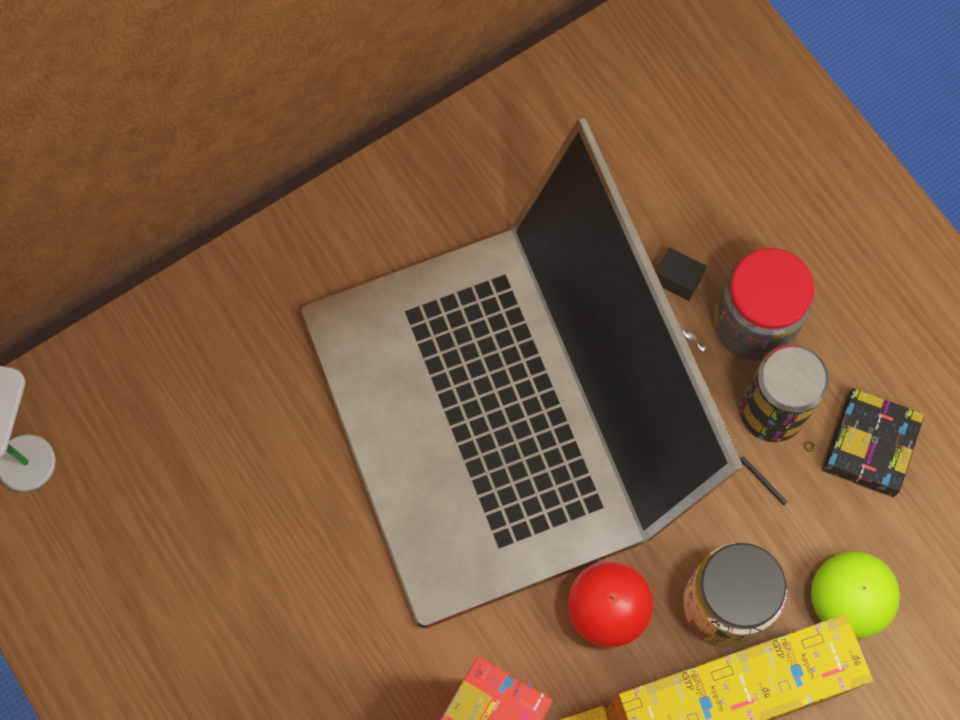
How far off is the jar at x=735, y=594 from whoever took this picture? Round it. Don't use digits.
one hundred thirty-eight centimetres
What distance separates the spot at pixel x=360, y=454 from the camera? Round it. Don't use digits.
one hundred fifty-three centimetres
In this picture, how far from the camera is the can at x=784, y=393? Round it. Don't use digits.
one hundred forty-three centimetres
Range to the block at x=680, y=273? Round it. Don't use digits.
one hundred fifty-seven centimetres
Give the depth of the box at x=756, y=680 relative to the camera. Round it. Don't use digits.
one hundred thirty-one centimetres
